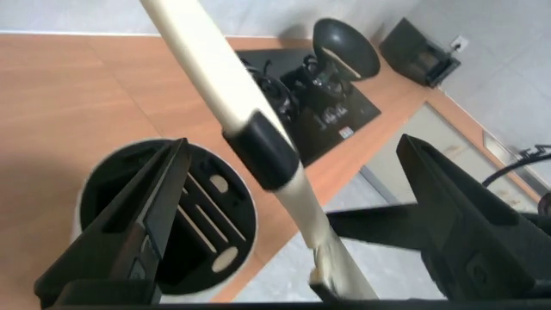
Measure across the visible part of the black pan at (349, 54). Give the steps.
True size ≈ 26.4 cm
Endpoints: (313, 30), (376, 72)
Size in pixels = √((376 - 313)² + (72 - 30)²) = 76 px
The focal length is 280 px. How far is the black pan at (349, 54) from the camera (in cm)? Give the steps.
Distance = focal length × true size / size in pixels = 280 × 26.4 / 76 = 97.3 cm
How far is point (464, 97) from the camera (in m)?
1.681
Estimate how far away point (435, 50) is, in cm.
153.2
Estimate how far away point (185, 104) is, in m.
0.622
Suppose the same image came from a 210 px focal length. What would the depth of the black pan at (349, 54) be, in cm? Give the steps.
Distance = focal length × true size / size in pixels = 210 × 26.4 / 76 = 72.9 cm
